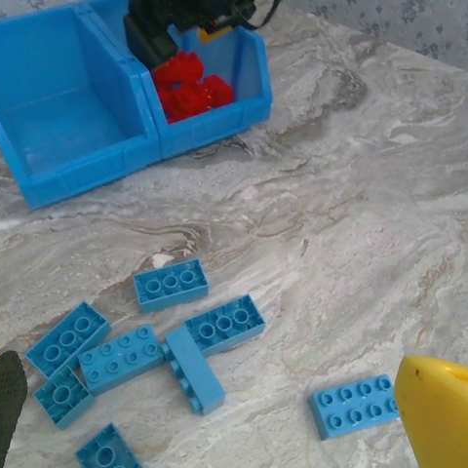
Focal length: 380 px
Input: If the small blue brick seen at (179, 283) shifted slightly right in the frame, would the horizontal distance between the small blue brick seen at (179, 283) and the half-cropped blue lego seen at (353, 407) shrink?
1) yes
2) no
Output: 1) yes
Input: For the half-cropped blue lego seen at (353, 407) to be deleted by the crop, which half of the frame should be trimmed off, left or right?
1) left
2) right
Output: 2) right
